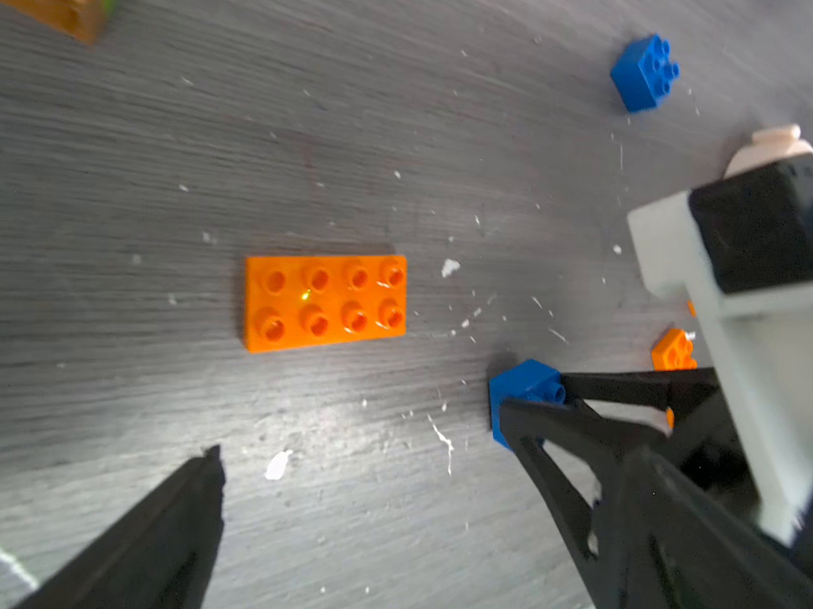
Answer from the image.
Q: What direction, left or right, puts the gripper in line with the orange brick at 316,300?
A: Left, as far as I can tell.
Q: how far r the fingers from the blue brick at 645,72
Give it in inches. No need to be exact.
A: About 11 inches straight-line.
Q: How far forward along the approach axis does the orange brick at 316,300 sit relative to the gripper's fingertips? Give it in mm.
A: 72 millimetres forward.
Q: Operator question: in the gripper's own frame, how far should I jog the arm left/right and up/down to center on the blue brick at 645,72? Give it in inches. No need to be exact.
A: You'd move 6 inches right and 2 inches up.
